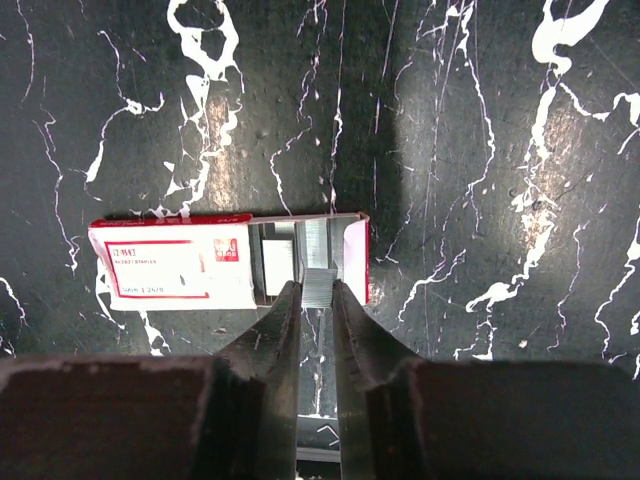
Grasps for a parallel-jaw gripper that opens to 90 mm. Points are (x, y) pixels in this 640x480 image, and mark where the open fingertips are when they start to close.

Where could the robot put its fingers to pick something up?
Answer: [[223, 190], [242, 322]]

